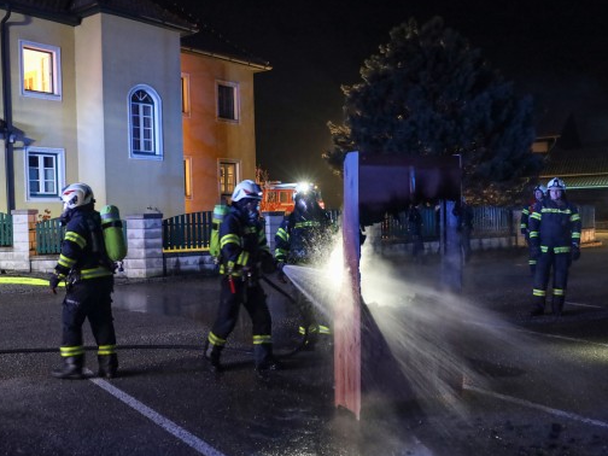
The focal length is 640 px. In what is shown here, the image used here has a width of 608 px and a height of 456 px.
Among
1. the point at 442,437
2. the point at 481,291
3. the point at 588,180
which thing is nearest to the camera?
the point at 442,437

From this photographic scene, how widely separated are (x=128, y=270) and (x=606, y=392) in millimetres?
10609

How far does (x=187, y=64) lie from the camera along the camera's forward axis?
77.9 feet

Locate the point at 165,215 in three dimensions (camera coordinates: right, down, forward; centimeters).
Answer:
(-458, -42, 2142)

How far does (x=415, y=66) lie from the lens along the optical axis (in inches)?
945

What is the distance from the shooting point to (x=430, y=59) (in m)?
23.9

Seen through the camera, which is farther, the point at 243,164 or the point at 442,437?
the point at 243,164

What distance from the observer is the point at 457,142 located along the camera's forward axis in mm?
23010

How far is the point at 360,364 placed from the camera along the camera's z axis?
483 cm

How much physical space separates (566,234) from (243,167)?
59.3 ft

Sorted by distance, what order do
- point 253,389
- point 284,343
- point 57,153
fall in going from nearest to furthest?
point 253,389, point 284,343, point 57,153

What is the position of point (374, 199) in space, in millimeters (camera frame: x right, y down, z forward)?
(545, -219, 4947)

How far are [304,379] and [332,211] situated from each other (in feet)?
36.4

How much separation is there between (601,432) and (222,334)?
334cm

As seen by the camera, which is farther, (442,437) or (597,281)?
(597,281)

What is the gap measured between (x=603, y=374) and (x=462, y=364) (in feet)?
4.12

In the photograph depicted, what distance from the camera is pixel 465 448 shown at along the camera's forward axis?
4.17 metres

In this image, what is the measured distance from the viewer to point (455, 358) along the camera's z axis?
5.96 m

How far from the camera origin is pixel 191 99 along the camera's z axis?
2383 centimetres

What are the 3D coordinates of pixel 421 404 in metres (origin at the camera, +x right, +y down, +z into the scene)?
(0.92, 1.38, 5.02)

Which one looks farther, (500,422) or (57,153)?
(57,153)

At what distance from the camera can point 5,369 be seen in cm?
646

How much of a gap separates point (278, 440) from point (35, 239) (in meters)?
12.1
